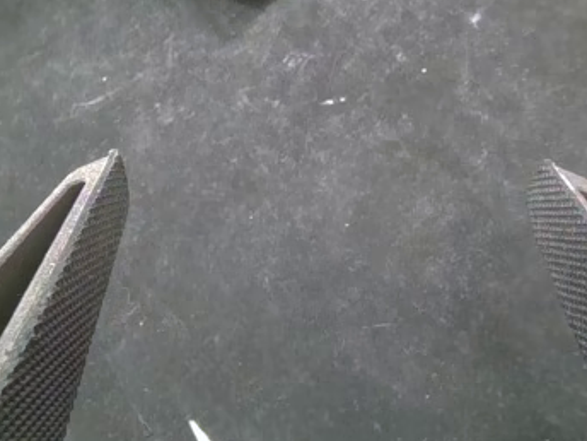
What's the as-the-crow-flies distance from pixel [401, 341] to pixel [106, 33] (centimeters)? 23
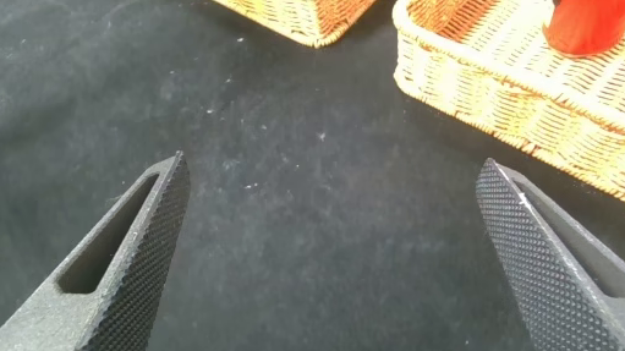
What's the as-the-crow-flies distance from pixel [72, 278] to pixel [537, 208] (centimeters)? 11
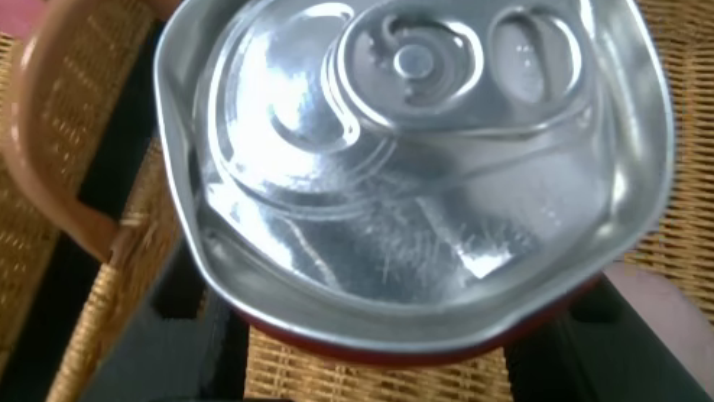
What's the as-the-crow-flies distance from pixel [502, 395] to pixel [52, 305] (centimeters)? 23
